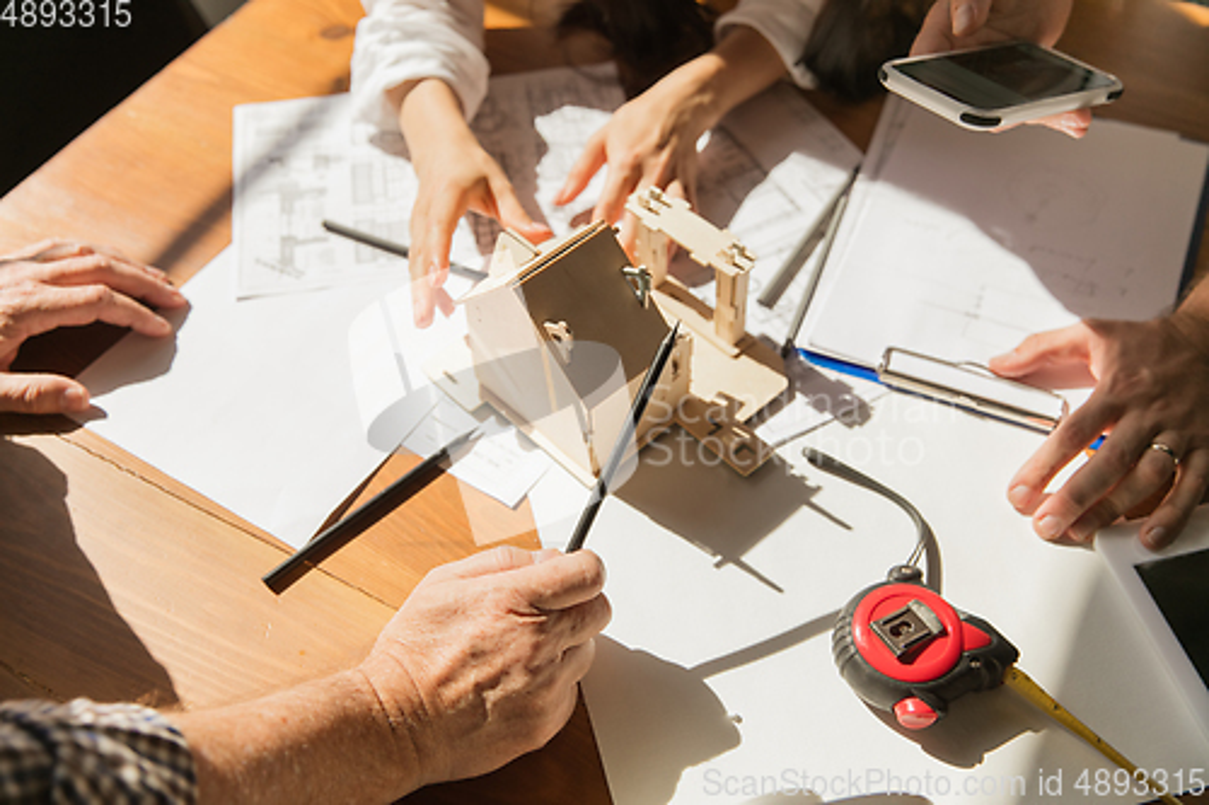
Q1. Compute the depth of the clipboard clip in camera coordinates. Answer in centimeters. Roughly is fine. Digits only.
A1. 58

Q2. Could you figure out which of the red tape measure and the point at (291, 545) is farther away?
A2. point at (291, 545)

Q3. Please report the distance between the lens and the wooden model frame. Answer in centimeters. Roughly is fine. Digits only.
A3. 51

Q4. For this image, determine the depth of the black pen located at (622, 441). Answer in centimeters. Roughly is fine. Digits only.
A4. 54

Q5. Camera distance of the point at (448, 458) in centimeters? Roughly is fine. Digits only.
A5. 57

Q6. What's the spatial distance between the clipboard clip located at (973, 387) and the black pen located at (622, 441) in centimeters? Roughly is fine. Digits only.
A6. 20

